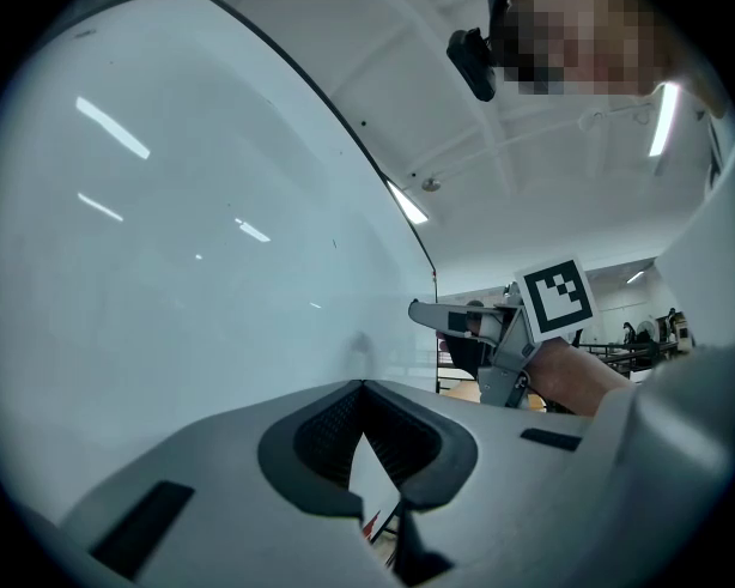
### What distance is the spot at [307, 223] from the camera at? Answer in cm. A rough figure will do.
18 centimeters.

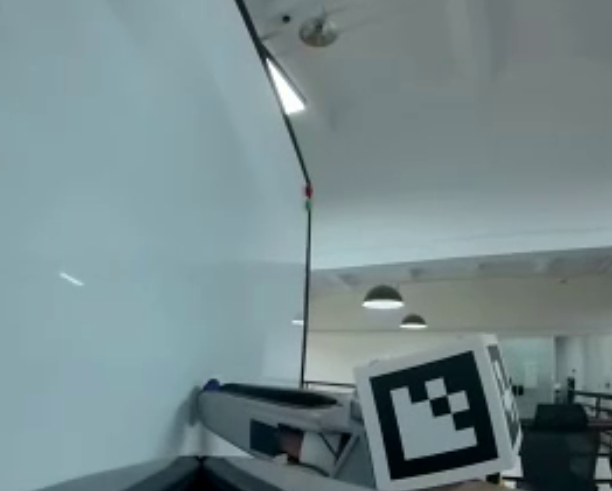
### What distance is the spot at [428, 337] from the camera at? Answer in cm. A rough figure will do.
675 centimeters.

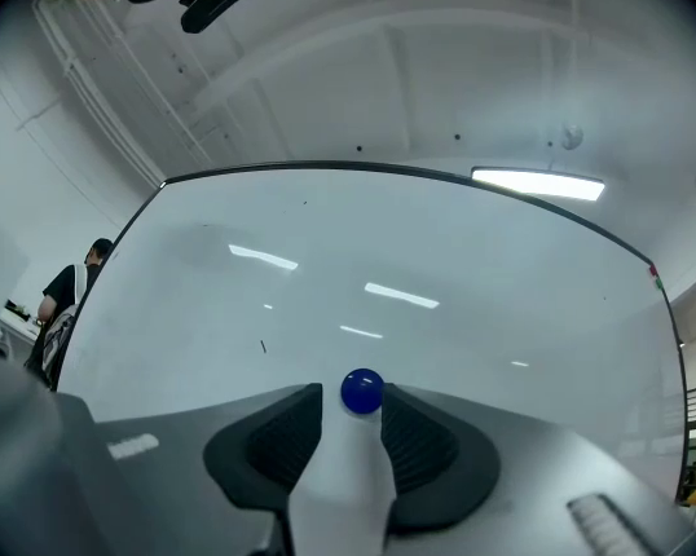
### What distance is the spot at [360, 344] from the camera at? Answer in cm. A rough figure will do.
14 centimeters.

